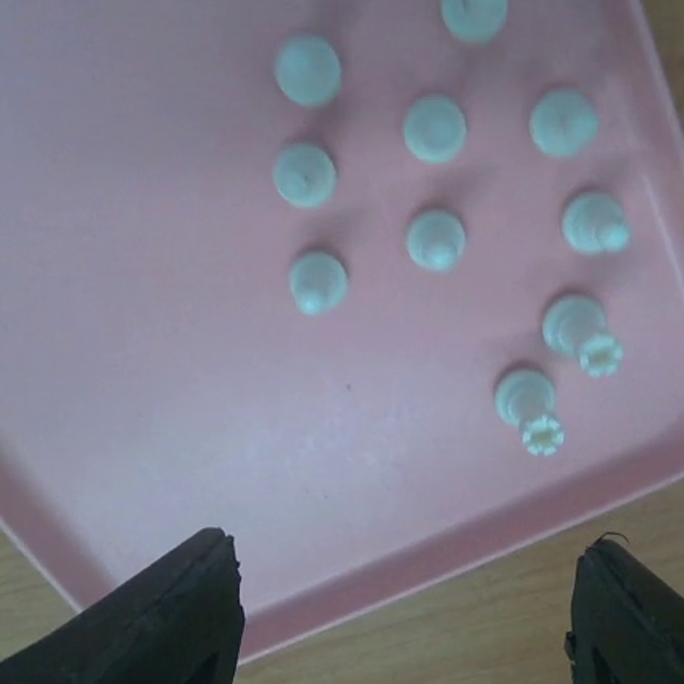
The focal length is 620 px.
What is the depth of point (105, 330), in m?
0.18
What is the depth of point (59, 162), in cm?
16.2
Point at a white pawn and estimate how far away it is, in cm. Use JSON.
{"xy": [597, 229], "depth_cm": 15.3}
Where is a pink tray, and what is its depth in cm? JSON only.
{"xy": [113, 368], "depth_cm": 18.2}
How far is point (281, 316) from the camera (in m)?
0.18
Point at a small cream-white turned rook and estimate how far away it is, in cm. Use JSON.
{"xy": [526, 395], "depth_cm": 18.0}
